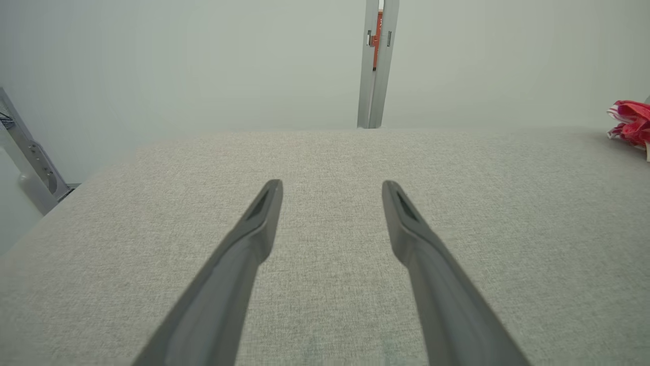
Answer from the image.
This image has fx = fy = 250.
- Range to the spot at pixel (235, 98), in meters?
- 0.692 m
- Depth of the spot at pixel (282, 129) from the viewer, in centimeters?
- 75.2 cm
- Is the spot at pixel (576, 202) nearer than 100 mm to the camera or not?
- no
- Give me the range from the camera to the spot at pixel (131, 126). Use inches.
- 27.9 in
